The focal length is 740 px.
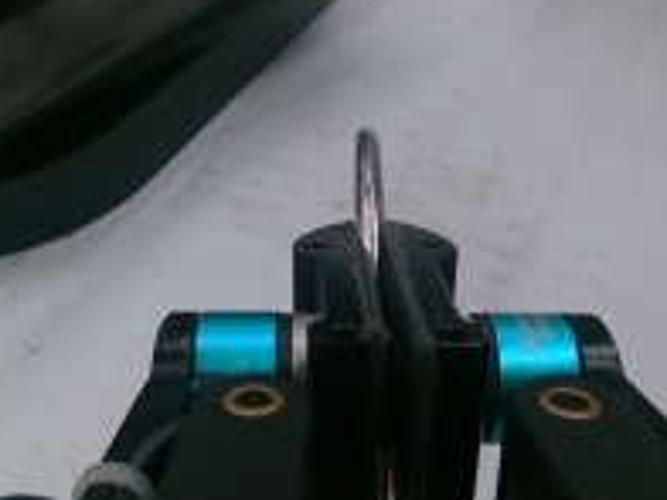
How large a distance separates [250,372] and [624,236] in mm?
191

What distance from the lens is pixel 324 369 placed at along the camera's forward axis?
0.084 meters

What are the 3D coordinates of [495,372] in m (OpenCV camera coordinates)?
(0.018, 0.014, 0.085)

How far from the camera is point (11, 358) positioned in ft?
0.723

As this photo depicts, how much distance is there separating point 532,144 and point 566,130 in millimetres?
16

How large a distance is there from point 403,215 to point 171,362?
0.177 metres

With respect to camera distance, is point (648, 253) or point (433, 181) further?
point (433, 181)

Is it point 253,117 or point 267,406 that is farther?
point 253,117

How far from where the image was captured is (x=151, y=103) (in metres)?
0.258

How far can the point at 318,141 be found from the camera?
28.5cm

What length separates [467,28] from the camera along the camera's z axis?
0.334m

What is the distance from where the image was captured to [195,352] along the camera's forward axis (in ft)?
0.285

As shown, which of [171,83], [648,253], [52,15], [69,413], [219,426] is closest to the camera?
[219,426]

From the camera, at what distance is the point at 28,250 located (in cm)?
25.2

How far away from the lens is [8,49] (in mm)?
310

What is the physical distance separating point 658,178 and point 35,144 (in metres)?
0.216

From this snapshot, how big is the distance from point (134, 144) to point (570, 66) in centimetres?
18.0

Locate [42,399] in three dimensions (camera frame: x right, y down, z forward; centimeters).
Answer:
(-8.5, 4.4, 21.0)

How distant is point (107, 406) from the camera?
20.7 centimetres

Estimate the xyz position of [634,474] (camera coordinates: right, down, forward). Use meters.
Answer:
(0.026, 0.019, 0.064)

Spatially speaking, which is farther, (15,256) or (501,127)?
(501,127)

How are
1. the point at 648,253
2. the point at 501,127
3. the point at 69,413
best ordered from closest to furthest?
the point at 69,413 < the point at 648,253 < the point at 501,127

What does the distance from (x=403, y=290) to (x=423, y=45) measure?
0.833ft
